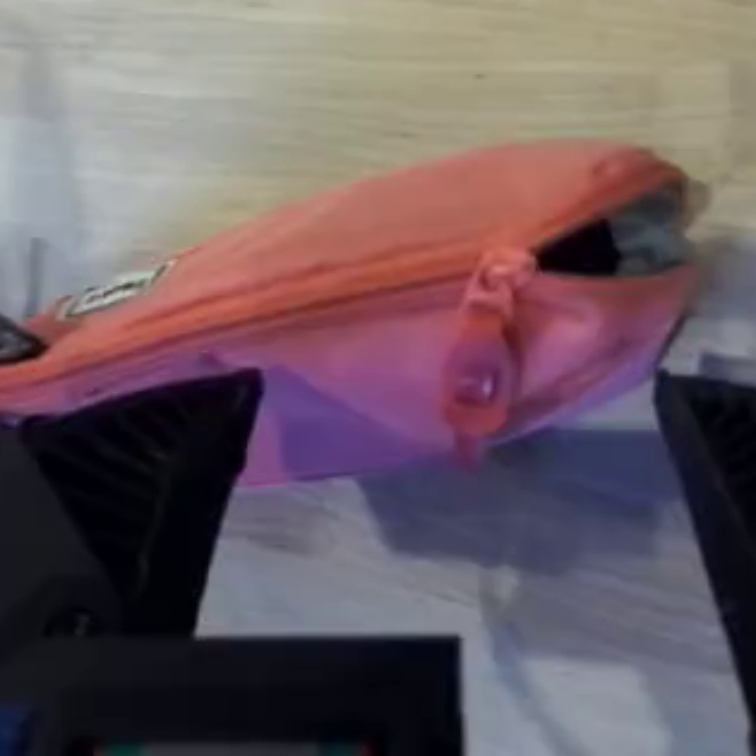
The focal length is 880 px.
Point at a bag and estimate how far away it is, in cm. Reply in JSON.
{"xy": [452, 298], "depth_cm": 20.0}
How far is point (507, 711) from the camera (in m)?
0.28
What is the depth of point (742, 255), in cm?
26.5
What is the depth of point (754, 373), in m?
0.26
